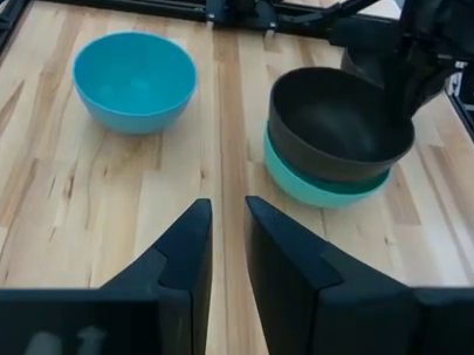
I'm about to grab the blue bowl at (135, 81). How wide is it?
Around 14.6 cm
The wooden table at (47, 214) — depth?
Around 41.2 cm
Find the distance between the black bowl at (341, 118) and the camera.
Around 45.9 cm
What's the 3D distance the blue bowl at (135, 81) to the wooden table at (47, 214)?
Around 21.7 cm
